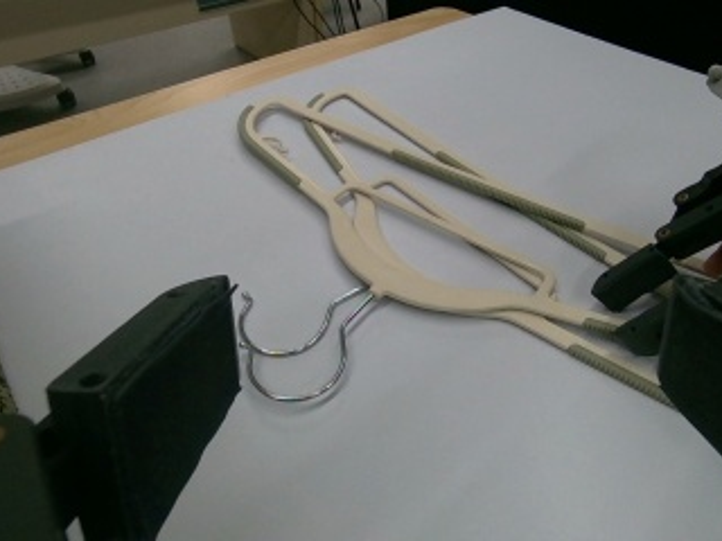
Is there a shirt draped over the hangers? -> No, the hangers are bare.
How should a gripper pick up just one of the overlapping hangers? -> Grip one hook and lift gently.
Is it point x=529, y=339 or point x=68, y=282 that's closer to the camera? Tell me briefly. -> Out of point x=529, y=339 and point x=68, y=282, closest to the camera is point x=529, y=339.
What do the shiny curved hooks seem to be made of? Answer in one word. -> Metal
